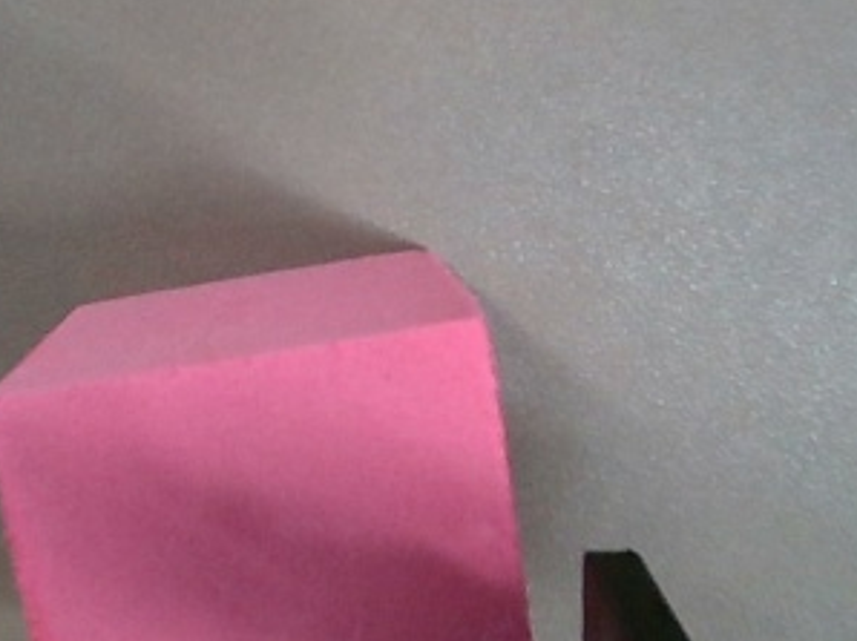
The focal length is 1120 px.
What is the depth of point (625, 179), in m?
0.186
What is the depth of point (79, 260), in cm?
18.6
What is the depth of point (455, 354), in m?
0.128
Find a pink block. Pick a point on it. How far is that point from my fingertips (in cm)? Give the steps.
Where the fingertips would meet: at (258, 570), depth ≈ 16.4 cm
Pink block: at (251, 469), depth ≈ 12.8 cm
Ahead = object depth − fingertip depth = 12.8 − 16.4 = -3.6 cm
Right of the fingertips ≈ 0.2 cm
Down from the fingertips ≈ -2.5 cm
Distance = √(ahead² + right² + down²) = √((-3.6)² + 0.2² + (-2.5)²) = 4.4 cm
